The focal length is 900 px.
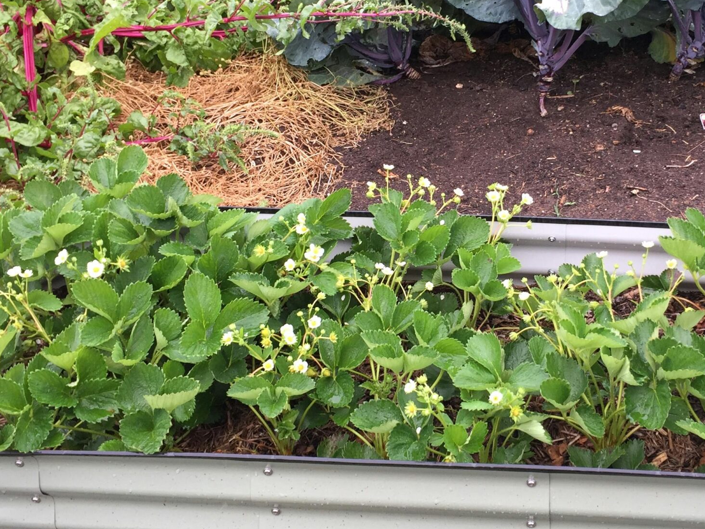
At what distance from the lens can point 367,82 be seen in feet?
9.39

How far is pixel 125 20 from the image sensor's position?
8.26ft

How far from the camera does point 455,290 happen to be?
180 cm

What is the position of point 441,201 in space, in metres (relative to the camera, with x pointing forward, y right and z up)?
(2.35, 0.24, 0.17)

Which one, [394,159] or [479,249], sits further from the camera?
[394,159]

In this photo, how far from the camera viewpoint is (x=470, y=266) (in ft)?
5.35

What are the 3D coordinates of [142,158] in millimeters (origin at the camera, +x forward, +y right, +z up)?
(1853, -419, 215)

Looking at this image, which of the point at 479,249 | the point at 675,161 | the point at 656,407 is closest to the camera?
the point at 656,407

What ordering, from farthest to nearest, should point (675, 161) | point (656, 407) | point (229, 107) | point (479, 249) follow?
point (229, 107) → point (675, 161) → point (479, 249) → point (656, 407)

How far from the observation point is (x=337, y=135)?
106 inches

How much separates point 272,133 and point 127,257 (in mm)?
906

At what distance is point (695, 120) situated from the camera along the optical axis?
2.48 m

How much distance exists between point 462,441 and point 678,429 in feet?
1.26

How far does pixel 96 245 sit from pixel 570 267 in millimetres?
860

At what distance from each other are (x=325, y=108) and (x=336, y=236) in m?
1.11

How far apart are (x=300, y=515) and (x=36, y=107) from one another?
1.52m

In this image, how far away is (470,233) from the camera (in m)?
1.73

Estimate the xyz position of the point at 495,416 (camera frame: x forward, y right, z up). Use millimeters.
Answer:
(1460, 235, -248)

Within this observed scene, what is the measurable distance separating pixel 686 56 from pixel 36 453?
6.86 ft

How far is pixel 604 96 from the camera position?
8.61 ft

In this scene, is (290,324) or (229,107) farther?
(229,107)

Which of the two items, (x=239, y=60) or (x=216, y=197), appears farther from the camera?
(x=239, y=60)

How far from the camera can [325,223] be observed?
68.6 inches
